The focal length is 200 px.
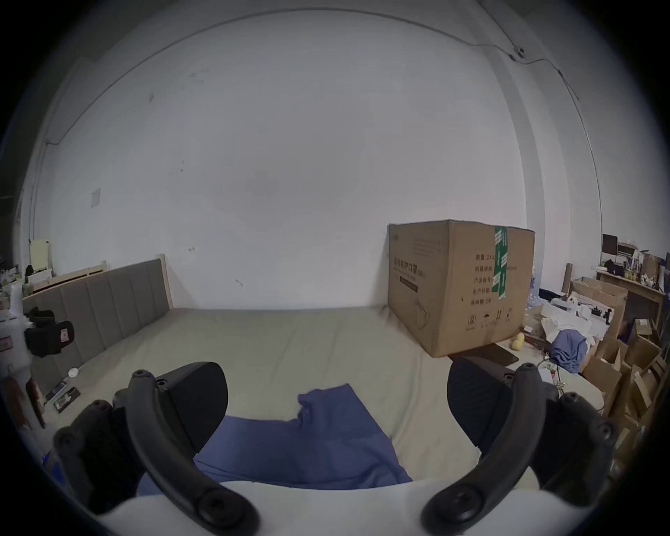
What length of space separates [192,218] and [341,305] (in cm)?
111.6

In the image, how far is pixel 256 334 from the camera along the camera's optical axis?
83.8 centimetres

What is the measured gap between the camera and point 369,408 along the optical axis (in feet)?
1.412

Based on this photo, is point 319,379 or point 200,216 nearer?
point 319,379

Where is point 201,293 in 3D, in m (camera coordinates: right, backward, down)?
(-0.884, -1.131, 0.169)

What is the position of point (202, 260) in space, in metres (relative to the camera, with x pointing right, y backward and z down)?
(-0.848, -1.095, -0.050)

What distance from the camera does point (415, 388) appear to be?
0.484 meters

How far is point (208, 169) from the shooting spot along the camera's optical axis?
99.3 centimetres

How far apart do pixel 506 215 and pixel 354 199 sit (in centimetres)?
127.9

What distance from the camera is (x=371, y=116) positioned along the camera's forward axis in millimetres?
991

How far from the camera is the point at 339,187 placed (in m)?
1.078

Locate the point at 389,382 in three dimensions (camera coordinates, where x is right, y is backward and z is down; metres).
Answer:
(0.167, -0.530, 0.347)

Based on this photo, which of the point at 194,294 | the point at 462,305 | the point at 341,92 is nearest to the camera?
the point at 462,305

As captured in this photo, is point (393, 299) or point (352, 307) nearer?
point (393, 299)

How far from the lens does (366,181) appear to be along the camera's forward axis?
1.077 meters

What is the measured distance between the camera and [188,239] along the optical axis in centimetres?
106.2

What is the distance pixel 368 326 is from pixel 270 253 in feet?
2.228

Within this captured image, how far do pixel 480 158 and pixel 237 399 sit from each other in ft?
6.240

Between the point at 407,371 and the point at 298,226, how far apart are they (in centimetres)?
90.3

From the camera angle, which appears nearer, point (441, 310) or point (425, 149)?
point (441, 310)

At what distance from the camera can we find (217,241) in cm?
108.3

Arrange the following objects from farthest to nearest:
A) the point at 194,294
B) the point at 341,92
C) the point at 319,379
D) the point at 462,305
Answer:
the point at 194,294
the point at 341,92
the point at 462,305
the point at 319,379

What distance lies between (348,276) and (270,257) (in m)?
0.475
